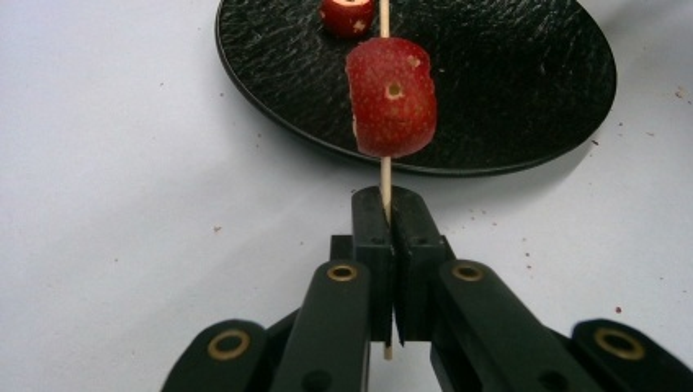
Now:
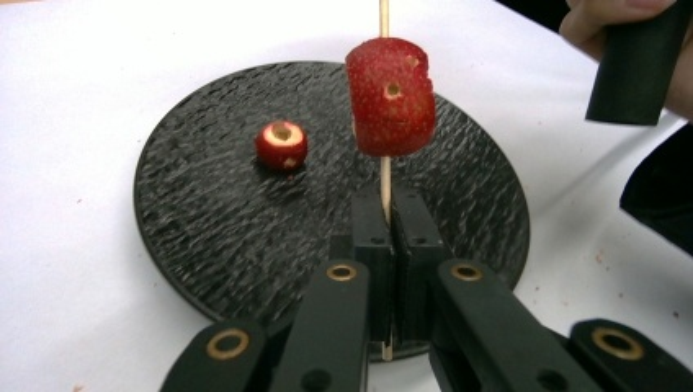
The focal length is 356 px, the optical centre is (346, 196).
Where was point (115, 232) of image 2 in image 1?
[204, 107]
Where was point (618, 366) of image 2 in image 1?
on the gripper
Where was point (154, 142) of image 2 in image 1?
[224, 15]
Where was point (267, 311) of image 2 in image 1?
hidden
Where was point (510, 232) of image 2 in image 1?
[593, 68]
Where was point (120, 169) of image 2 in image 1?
[189, 54]
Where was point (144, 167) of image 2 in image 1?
[223, 35]
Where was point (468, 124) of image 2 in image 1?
out of view
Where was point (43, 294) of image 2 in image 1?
[157, 160]
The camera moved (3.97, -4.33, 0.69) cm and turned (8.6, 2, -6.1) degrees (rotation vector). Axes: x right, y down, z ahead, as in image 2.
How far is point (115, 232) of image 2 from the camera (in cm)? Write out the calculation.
Same point in image 1: (204, 107)
Lens distortion: small
With the camera's turn undone = (204, 107) rotated by (-8.6, -2, 6.1) degrees = (201, 146)
Shift in x = 201 − 115 = 86 px
Pixels from centre = 201 − 346 = -145 px
Depth = (focal length × move right − pixels from centre × move ahead) / shift = (356 × 3.97 − (-145) × 0.69) / 86 = (1413.32 − (-100.05)) / 86 = 1513.37 / 86 = 17.6 cm
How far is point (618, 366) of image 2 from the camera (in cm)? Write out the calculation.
Same point in image 1: it moves with the camera, so can't triangulate
Depth by eye ≈ 5.1 cm
